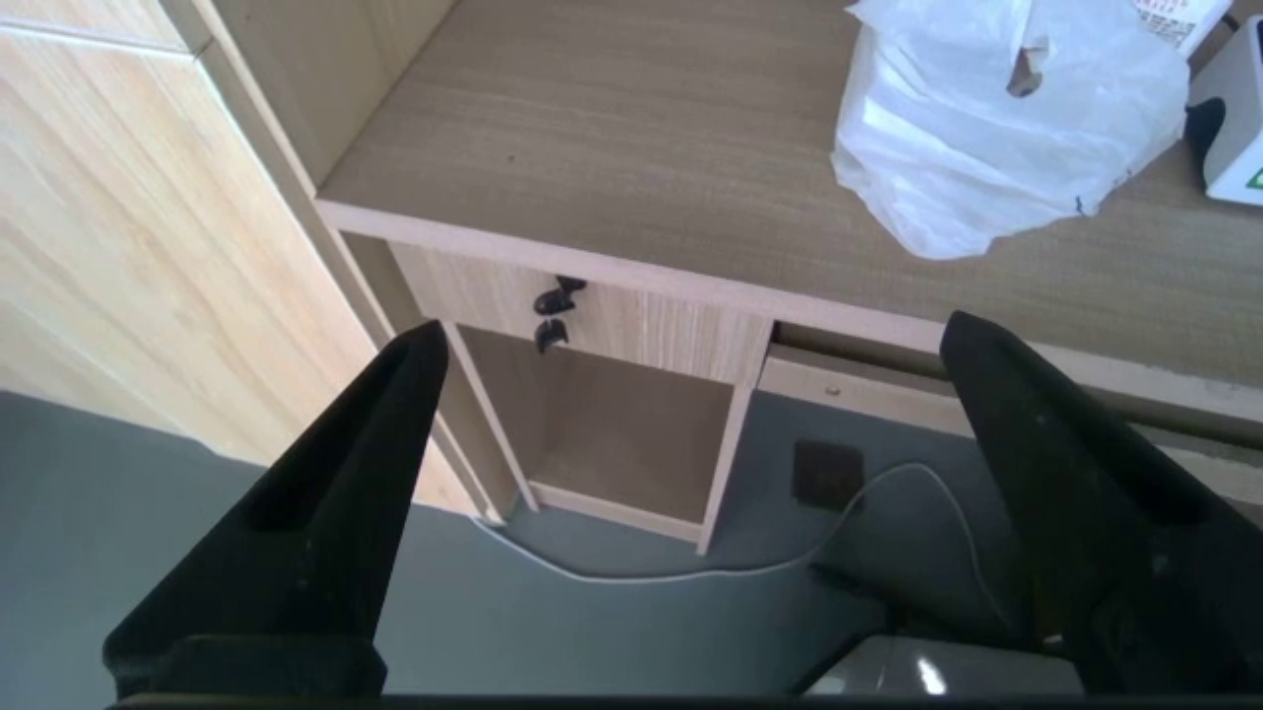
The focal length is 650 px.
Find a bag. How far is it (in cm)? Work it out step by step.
Pixel: (1015, 99)
Endpoints: (837, 130), (1181, 130)
Apparent size = 1181 - 837 = 344 px
Actual size ≈ 18.8 cm
Depth = focal length * actual size / apparent size = 650 * 18.8 / 344 = 35.5 cm
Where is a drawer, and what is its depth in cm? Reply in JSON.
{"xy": [646, 328], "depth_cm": 47.6}
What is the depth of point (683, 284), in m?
0.397
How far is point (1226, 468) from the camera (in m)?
0.422
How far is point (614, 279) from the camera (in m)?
0.410
